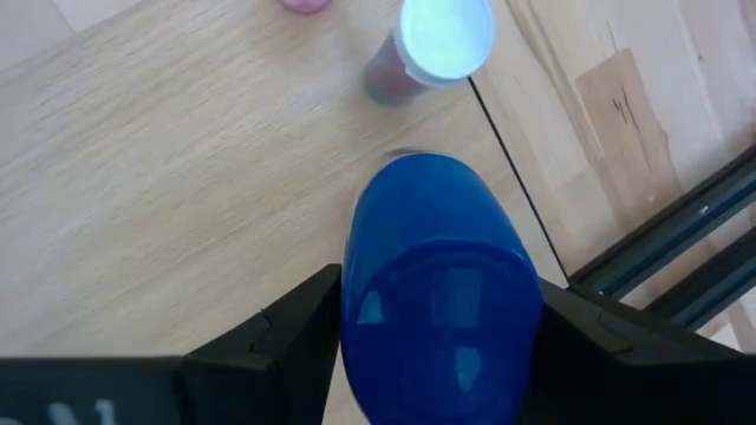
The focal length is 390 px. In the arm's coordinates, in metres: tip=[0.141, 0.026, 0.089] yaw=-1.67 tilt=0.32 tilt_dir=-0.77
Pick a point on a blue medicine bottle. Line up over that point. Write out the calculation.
Blue medicine bottle: pixel (438, 278)
Where the gripper would land: (421, 279)
Offset right in the image ≈ -0.008 m (measured in the arm's xy plane; from this camera angle, the point appears right of the landing spot)
Offset up in the image ≈ 0.010 m
Image right, in the arm's axes = (cos(yaw), sin(yaw)) = (cos(-1.67), sin(-1.67)) = (-0.099, -0.995)
Image up, in the arm's axes = (-sin(yaw), cos(yaw)) = (0.995, -0.099)
Move = offset right · image right + offset up · image up = -0.008 · (-0.099, -0.995) + 0.010 · (0.995, -0.099) = (0.011, 0.007) m
Goal = tip + move = (0.141, 0.026) + (0.011, 0.007) = (0.152, 0.033) m
Length of the move = √(0.011² + 0.007²) = 0.013 m
Lined up to begin with (within 0.02 m)? 0.013 < 0.02, so yes
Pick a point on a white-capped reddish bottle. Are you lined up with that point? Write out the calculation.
White-capped reddish bottle: pixel (435, 41)
Where the gripper would land: (421, 279)
Offset right in the image ≈ 0.002 m
Offset up in the image ≈ 0.063 m
Image right, in the arm's axes = (cos(yaw), sin(yaw)) = (cos(-1.67), sin(-1.67)) = (-0.099, -0.995)
Image up, in the arm's axes = (-sin(yaw), cos(yaw)) = (0.995, -0.099)
Move = offset right · image right + offset up · image up = 0.002 · (-0.099, -0.995) + 0.063 · (0.995, -0.099) = (0.062, -0.008) m
Goal = tip + move = (0.141, 0.026) + (0.062, -0.008) = (0.203, 0.018) m
Length of the move = √(0.062² + (-0.008)²) = 0.063 m
Lined up (within 0.02 m)? 0.063 ≥ 0.02, so no
